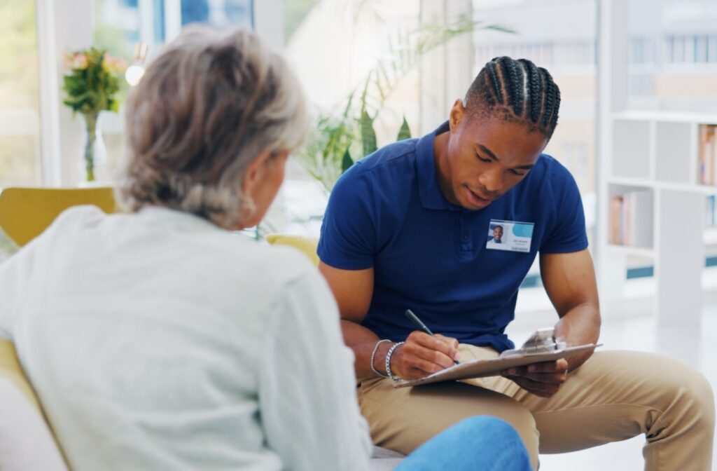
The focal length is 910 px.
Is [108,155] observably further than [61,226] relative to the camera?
Yes

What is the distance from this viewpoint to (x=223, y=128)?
1028 mm

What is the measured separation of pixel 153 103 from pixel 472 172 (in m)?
0.99

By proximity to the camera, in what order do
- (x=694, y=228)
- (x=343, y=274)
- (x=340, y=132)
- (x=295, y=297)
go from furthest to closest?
(x=694, y=228), (x=340, y=132), (x=343, y=274), (x=295, y=297)

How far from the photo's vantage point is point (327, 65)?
4477 mm

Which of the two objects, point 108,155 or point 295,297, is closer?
point 295,297

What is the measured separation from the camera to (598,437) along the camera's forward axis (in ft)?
6.47

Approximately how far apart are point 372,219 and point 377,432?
1.47ft

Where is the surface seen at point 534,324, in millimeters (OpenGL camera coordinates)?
(944, -475, -4859)

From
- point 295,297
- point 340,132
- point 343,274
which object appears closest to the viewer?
point 295,297

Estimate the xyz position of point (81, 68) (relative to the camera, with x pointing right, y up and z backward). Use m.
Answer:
(-1.20, 0.72, -3.93)

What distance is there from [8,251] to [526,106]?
3016 mm

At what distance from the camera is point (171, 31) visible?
4.41 m

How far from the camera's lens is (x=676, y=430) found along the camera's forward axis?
1.88 metres

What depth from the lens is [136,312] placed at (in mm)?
976

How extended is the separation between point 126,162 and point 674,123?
13.3 feet

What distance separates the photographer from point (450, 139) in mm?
1989

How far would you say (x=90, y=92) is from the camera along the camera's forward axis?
12.9ft

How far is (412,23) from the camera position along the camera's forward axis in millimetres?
4477

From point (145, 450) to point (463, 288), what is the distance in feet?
3.81

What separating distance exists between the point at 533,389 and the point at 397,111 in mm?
2899

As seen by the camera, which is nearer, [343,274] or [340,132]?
[343,274]

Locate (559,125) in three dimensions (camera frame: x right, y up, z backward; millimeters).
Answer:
(1107, 604, -5000)
